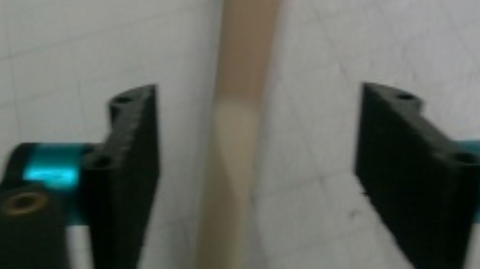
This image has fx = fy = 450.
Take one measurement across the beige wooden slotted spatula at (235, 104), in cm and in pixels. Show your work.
Real size: about 1.5 cm
Endpoints: (213, 102), (259, 108)
Apparent size = sqrt((259 - 213)^2 + (108 - 102)^2) = 46 px
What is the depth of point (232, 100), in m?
0.150
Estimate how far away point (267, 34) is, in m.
0.162
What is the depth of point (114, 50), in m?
0.172
